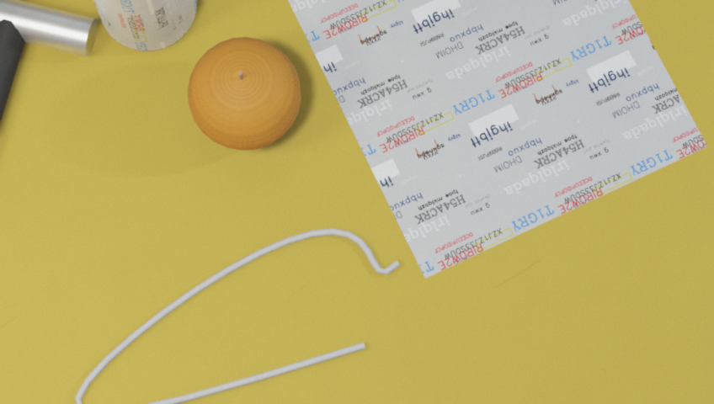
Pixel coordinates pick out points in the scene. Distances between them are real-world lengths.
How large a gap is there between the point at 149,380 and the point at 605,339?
0.979 ft

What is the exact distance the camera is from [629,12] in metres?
1.25

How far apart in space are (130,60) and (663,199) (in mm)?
370

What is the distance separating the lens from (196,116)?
119.1cm

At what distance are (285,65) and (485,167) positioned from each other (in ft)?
0.50

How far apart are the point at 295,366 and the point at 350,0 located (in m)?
0.26

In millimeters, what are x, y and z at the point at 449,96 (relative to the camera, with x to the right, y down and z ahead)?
(62, -71, 1241)

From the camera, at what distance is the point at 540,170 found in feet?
4.03

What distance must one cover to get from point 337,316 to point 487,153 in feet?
0.49

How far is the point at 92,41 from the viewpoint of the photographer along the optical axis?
1.24 meters

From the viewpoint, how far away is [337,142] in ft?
4.05

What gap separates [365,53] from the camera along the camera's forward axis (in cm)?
124.8

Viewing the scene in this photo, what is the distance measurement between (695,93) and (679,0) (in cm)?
6.7

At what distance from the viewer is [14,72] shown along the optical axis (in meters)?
1.23

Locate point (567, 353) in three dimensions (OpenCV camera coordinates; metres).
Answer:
(0.137, 0.098, 1.199)

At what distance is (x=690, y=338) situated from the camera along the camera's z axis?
3.943ft

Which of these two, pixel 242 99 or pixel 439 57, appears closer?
pixel 242 99

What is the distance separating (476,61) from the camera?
4.090ft

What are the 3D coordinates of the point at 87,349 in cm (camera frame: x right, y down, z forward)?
(-17.5, 9.6, 120.0)
